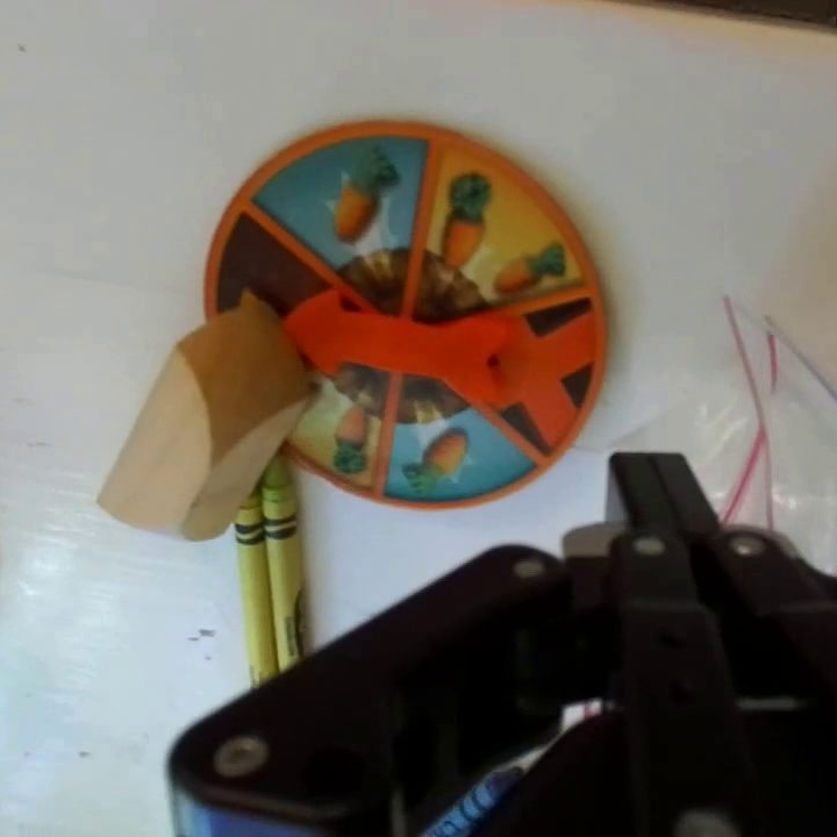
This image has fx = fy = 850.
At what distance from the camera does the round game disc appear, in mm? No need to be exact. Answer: 194 mm
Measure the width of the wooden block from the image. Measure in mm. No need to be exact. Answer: 34 mm
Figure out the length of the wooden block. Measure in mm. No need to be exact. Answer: 62 mm
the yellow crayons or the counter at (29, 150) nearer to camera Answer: the counter
